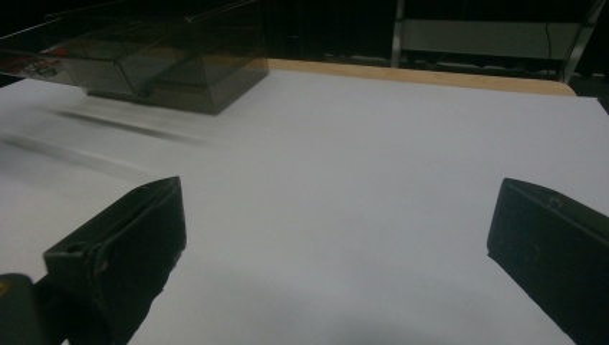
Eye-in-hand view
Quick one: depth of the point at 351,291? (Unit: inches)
7.1in.

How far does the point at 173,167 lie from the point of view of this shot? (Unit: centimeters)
29.0cm.

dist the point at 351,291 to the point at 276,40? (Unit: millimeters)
approx 1814mm

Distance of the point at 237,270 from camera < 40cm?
yes

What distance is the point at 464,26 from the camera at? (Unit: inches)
The point at 464,26 sits about 53.5in away.

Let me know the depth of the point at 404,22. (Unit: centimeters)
Looks like 147.3cm.

